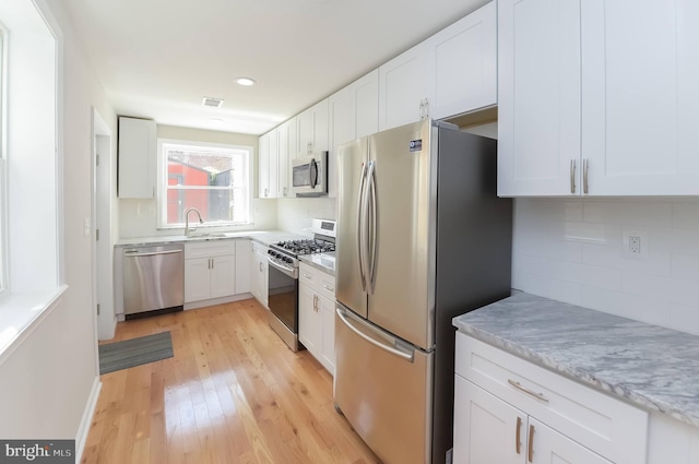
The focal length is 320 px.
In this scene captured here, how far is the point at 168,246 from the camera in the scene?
13.1ft

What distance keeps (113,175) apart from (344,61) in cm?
291

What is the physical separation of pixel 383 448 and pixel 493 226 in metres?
1.32

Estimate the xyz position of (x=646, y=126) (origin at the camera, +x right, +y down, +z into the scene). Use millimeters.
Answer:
(1035, -370, 1120)

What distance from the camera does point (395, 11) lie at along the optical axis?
69.9 inches

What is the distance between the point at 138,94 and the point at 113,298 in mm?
2186

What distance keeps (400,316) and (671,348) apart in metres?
1.01

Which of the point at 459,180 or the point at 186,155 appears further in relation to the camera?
the point at 186,155

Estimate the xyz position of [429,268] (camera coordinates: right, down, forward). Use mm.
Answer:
(363, 163, 1452)

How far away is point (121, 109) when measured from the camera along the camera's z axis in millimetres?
3740

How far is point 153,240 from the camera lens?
406 centimetres

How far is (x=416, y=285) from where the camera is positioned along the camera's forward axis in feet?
4.92

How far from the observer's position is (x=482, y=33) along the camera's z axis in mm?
1645

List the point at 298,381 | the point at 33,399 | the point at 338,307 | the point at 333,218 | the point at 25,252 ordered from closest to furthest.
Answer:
the point at 33,399, the point at 25,252, the point at 338,307, the point at 298,381, the point at 333,218

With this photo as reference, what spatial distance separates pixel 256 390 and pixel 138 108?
337 centimetres

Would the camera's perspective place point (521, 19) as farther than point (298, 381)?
No

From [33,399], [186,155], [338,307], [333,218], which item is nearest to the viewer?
[33,399]

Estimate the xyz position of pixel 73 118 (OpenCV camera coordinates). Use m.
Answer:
(-1.66, -0.68, 1.93)

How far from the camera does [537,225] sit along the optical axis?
1753mm

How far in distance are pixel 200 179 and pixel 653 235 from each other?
4.99m

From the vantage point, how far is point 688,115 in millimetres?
1033

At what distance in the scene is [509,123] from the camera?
1537 mm

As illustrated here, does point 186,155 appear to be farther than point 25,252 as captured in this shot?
Yes
